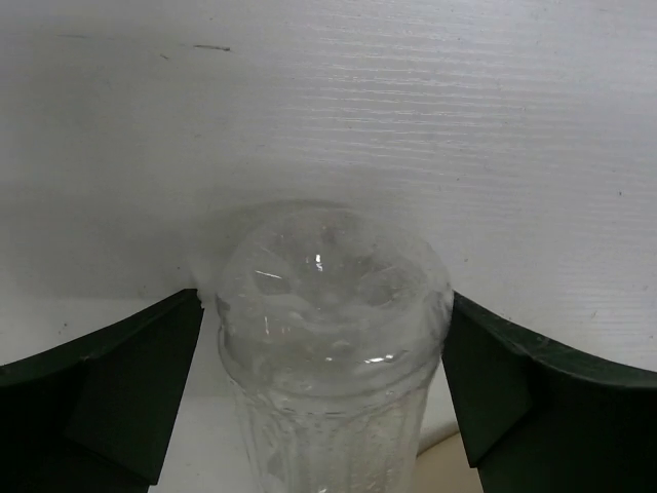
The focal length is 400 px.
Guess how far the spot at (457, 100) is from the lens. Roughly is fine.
About 0.12m from the camera.
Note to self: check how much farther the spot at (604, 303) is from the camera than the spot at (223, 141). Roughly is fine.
Something like 0.06m.
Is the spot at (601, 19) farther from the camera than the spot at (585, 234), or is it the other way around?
The spot at (585, 234), I'd say.
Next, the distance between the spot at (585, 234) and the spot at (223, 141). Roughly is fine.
Straight line: 0.14m.
